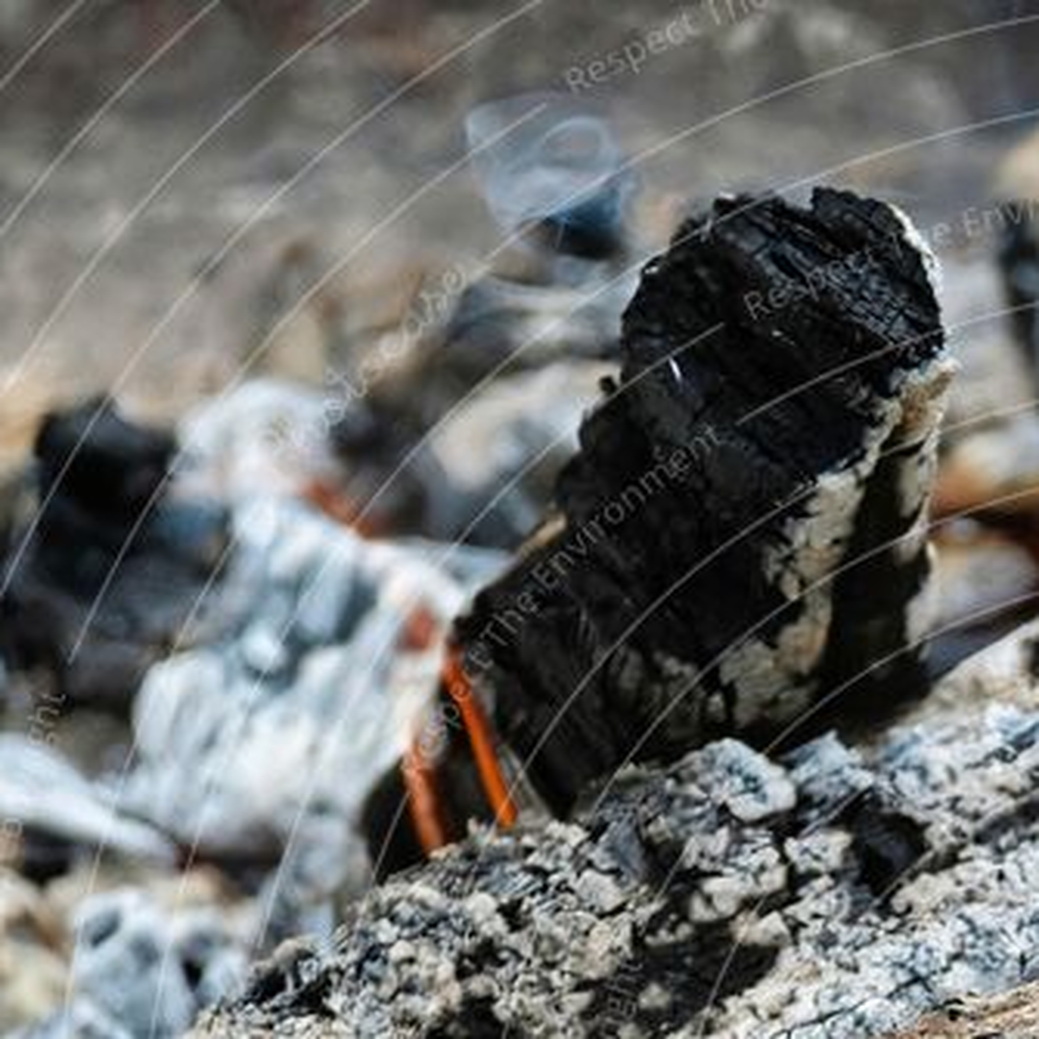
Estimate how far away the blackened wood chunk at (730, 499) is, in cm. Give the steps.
Endpoints: (885, 200), (563, 813)
Physical size ≈ 13.6 cm
Size in pixels = √((885 - 563)² + (813 - 200)²) = 692 px
Focal length ≈ 8150 px
Depth = focal length × physical size / size in pixels = 8150 × 13.6 / 692 = 160.2 cm
